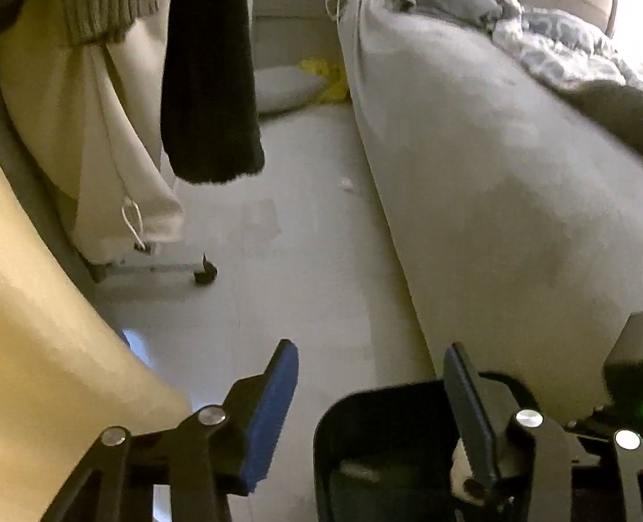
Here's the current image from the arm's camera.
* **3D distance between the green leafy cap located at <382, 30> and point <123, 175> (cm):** No green leafy cap in view.
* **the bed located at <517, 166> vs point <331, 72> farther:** point <331, 72>
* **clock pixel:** Not in this picture.
